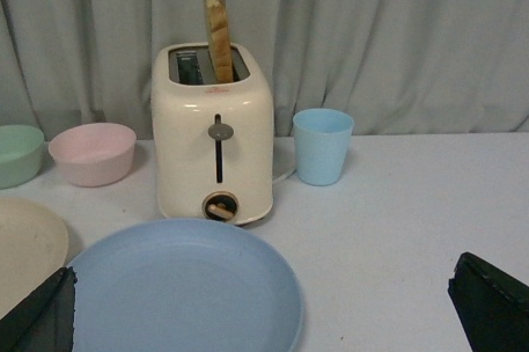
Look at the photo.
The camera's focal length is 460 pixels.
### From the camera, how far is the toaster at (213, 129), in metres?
0.444

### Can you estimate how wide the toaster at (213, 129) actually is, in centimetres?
12.4

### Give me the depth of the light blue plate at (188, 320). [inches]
16.2

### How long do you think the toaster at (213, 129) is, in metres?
0.180

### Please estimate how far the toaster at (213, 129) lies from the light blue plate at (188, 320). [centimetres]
17.8

